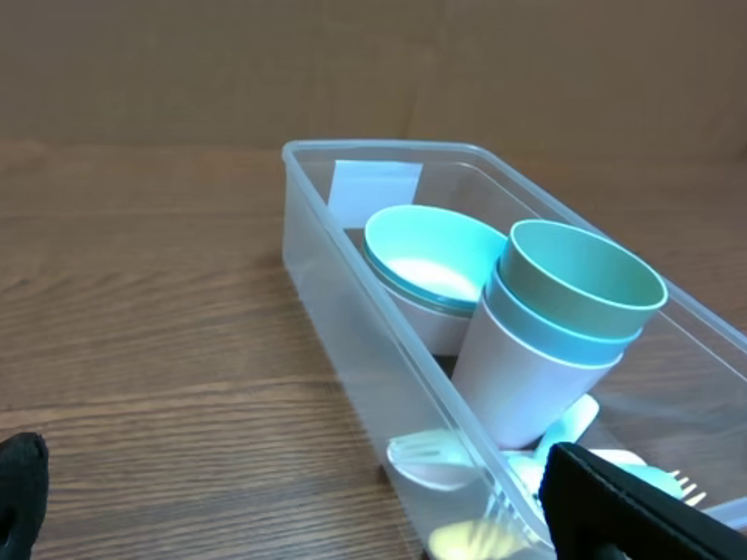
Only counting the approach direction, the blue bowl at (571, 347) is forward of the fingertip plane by 0.125 m.
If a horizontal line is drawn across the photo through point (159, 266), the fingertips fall below it.
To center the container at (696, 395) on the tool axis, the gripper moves 0.219 m to the right and 0.105 m down.
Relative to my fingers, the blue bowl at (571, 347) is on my right.
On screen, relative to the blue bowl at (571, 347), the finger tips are lower.
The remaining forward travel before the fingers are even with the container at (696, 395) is 0.149 m.
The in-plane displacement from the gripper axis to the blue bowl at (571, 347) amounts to 0.127 m to the right and 0.058 m down.
